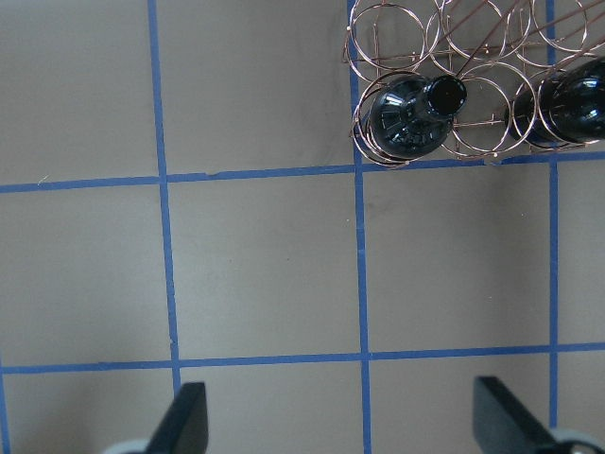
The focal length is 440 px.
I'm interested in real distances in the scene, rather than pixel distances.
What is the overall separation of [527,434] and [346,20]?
514 mm

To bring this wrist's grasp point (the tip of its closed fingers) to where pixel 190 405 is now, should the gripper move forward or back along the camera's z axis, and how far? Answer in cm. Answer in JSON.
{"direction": "back", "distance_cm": 3.3}

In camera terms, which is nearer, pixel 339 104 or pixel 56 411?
pixel 339 104

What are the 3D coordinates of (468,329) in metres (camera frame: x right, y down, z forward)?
(0.203, 0.134, 0.553)

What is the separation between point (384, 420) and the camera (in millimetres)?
566

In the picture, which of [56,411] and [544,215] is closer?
[544,215]

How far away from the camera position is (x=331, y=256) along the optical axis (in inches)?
21.69

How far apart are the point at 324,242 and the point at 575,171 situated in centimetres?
32.0

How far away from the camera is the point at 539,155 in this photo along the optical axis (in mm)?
534

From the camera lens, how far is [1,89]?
1.788 feet

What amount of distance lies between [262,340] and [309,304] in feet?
0.256

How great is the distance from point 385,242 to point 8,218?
483 millimetres

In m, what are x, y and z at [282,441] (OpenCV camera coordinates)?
(-0.034, 0.285, 0.572)

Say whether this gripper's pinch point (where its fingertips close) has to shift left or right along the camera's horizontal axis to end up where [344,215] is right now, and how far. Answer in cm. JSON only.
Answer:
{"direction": "right", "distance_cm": 3.5}

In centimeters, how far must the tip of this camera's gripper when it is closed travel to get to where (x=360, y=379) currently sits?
43.0

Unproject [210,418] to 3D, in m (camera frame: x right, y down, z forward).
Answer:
(-0.128, 0.255, 0.572)

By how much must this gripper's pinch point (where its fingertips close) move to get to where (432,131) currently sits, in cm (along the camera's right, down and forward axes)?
(9.1, -13.6, 19.9)

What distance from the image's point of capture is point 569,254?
54.2 cm

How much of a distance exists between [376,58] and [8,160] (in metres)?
0.480

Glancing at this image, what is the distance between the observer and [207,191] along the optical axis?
548 millimetres

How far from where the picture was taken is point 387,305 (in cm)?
55.4

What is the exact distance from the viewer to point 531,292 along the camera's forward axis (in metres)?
0.548

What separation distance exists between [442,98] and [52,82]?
1.610ft

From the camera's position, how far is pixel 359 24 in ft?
1.733
